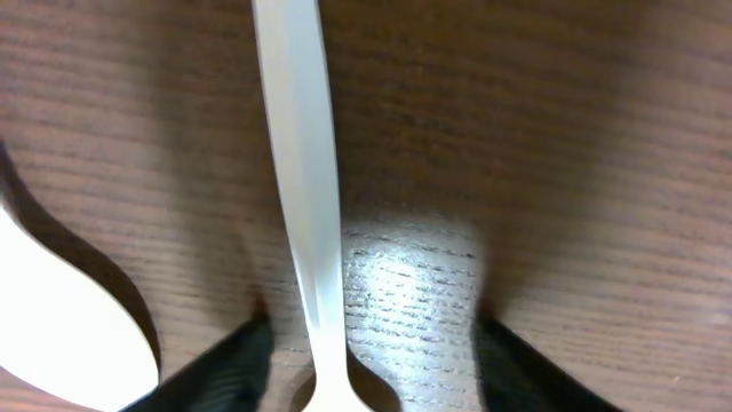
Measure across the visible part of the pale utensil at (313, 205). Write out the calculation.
Real size ≈ 1.1 cm
Edges: (283, 209), (337, 202)
Size in the image = sqrt((337 - 283)^2 + (209 - 202)^2) = 54 px
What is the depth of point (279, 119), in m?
0.068
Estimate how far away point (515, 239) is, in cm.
8.2
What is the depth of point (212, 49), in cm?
6.4
